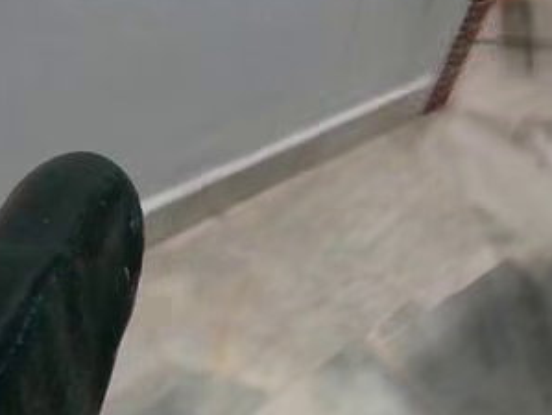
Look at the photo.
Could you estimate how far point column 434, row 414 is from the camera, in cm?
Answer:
It's 98.4 centimetres away.
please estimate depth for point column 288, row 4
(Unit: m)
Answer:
The camera is 0.945 metres from point column 288, row 4.
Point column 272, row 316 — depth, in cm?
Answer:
It's roughly 104.1 centimetres from the lens.
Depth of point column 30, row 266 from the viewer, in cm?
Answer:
Approximately 7.3 centimetres.
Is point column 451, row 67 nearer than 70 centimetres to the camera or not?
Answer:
No
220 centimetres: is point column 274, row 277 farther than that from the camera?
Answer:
No
